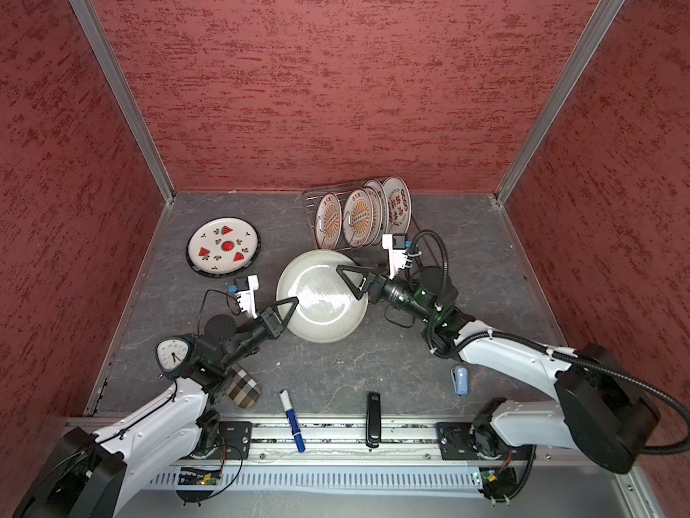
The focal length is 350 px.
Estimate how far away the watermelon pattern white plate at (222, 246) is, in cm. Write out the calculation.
Endpoints: (184, 246), (260, 246)
Physical span ≈ 23.1 cm
Span in the image = 260 − 184 = 76 px
Depth = focal length × physical span / span in the image = 350 × 23.1 / 76 = 106.4 cm
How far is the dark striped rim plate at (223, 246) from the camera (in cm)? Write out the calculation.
Endpoints: (184, 246), (262, 246)
Physical span ≈ 23.7 cm
Span in the image = 262 − 184 = 78 px
Depth = focal length × physical span / span in the image = 350 × 23.7 / 78 = 106.3 cm
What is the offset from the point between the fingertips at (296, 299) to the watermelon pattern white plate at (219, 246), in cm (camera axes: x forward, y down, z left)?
29.1, -10.4, 25.7
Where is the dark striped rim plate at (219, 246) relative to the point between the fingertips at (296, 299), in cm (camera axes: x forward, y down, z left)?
29.1, -10.4, 25.7
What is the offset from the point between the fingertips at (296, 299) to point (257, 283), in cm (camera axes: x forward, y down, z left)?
-4.2, -4.2, 8.1
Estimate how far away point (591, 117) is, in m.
0.885
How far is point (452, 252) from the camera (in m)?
1.098
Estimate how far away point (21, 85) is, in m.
0.658
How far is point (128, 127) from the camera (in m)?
1.036
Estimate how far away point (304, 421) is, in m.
0.788
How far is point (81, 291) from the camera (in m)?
0.826
